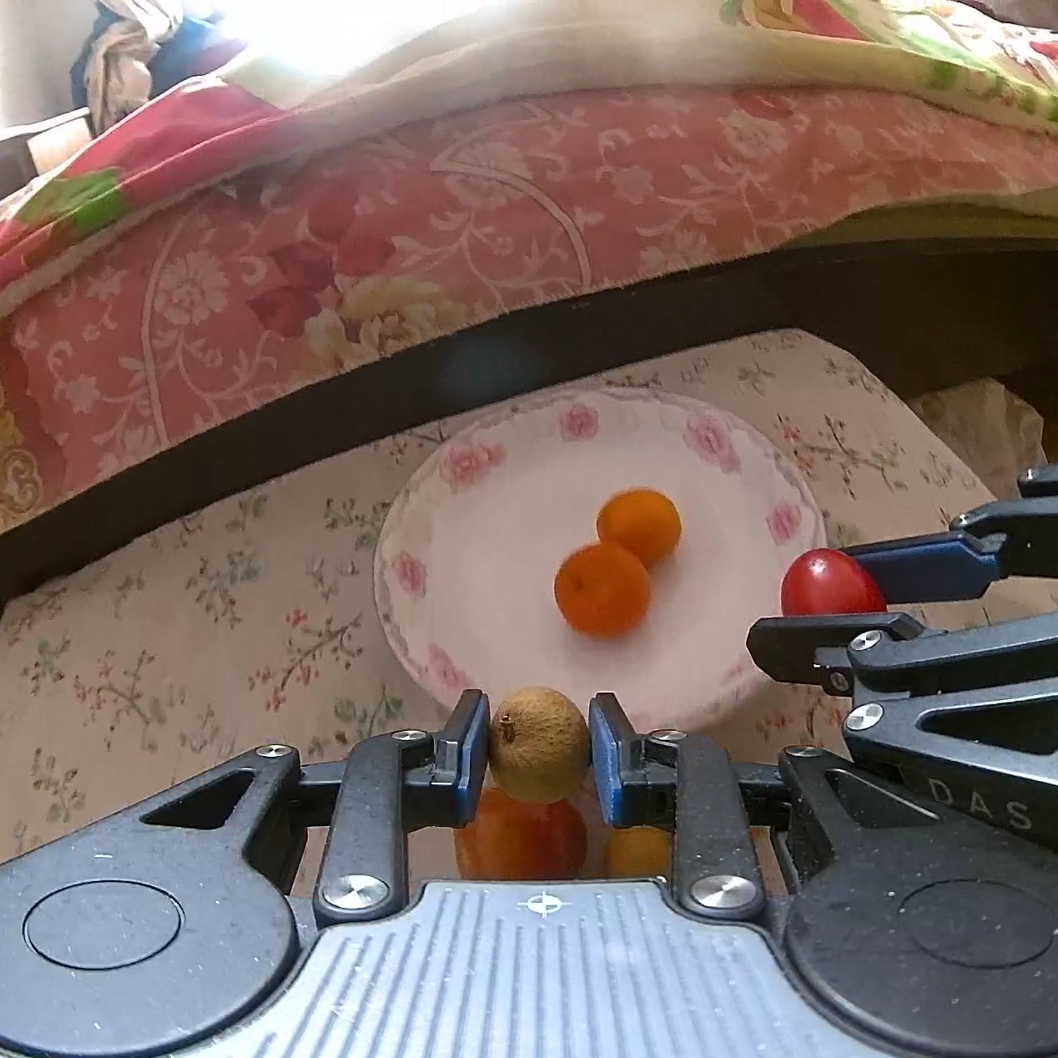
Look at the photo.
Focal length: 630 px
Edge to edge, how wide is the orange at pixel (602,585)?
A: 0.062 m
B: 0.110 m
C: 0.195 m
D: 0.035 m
D: 0.035 m
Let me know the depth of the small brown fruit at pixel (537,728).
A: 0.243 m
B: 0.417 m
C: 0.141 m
C: 0.141 m
